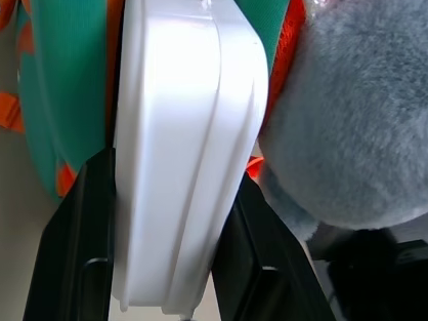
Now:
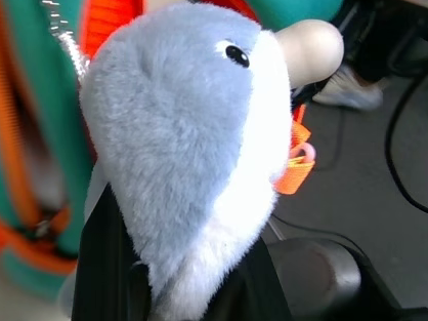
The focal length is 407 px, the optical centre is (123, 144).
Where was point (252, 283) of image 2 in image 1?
on the gripper
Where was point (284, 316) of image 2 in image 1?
on the gripper
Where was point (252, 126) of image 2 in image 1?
out of view
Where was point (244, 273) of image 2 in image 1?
on the gripper
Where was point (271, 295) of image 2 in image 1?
on the gripper
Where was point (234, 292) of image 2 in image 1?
on the gripper
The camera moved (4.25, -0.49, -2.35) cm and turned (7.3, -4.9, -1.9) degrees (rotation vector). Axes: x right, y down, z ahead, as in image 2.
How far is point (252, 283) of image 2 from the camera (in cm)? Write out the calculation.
Same point in image 1: it moves with the camera, so can't triangulate
Depth by eye ≈ 8.3 cm
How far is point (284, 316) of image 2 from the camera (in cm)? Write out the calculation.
Same point in image 1: it moves with the camera, so can't triangulate
Depth by eye ≈ 7.8 cm
